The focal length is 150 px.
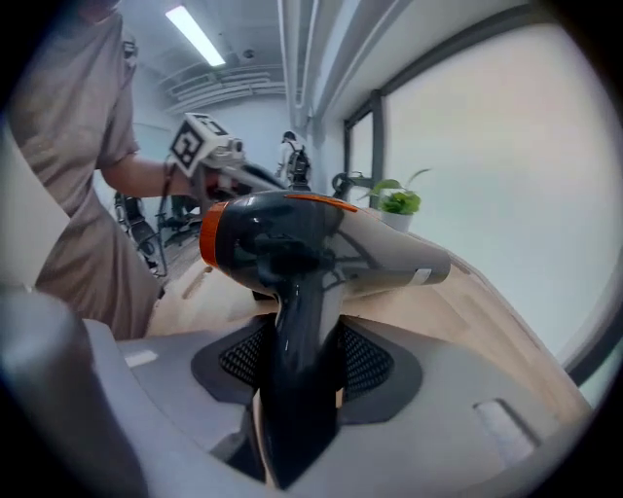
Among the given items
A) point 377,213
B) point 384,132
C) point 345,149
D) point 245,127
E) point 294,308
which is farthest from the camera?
point 245,127

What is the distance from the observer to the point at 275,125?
2.460m

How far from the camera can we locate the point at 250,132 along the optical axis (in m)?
2.470

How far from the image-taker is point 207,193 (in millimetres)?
182

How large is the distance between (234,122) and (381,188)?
356.8 centimetres

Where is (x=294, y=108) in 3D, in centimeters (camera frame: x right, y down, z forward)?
(-24.3, -207.1, 174.7)

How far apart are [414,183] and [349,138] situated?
1414 mm

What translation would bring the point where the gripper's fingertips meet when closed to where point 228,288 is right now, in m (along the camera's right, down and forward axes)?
(-0.164, 0.038, 0.169)

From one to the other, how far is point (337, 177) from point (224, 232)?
1.301m

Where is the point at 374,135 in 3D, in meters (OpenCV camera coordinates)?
(0.589, -1.006, 1.109)

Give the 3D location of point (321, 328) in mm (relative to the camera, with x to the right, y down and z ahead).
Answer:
(7, 54, 86)

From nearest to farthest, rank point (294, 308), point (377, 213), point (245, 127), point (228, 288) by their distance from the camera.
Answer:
point (294, 308)
point (228, 288)
point (377, 213)
point (245, 127)

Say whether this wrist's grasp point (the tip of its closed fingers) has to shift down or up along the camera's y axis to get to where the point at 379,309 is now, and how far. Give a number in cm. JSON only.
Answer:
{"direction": "down", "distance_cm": 5.8}

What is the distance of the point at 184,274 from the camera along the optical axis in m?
0.303

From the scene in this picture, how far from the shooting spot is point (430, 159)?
2.236 feet

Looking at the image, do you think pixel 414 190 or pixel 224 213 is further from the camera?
pixel 414 190

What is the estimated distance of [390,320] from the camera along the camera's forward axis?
0.664 feet

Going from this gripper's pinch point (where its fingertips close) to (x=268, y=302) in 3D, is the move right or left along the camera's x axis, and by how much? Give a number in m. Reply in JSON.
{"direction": "left", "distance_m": 0.068}

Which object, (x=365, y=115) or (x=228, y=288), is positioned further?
(x=365, y=115)

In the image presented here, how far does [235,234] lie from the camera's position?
0.300 feet

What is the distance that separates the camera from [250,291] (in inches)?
10.61

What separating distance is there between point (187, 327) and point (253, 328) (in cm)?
21.2

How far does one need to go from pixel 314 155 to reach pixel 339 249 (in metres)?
3.001

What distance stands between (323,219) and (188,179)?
0.698 feet

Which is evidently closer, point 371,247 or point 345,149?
point 371,247

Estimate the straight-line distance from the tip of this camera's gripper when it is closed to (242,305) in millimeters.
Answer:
181

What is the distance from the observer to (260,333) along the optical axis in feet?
0.274
